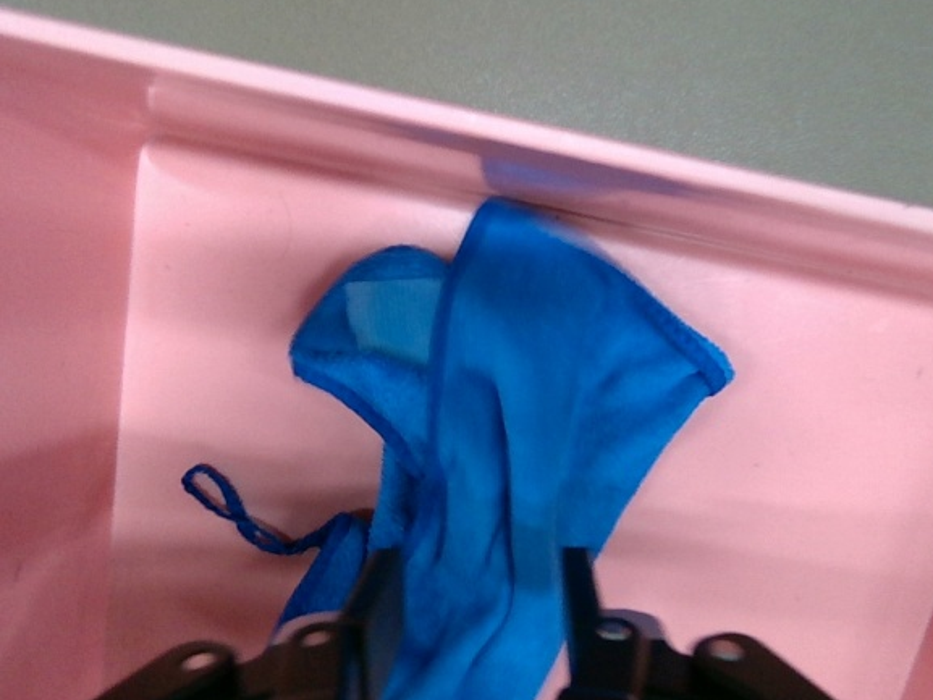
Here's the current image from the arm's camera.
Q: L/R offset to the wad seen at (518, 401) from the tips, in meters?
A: right by 0.010
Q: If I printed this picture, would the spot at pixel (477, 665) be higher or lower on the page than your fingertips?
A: lower
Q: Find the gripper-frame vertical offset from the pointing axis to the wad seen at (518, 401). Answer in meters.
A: up by 0.043
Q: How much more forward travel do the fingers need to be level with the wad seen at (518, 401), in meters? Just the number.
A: 0.025
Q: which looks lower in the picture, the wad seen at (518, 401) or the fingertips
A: the fingertips
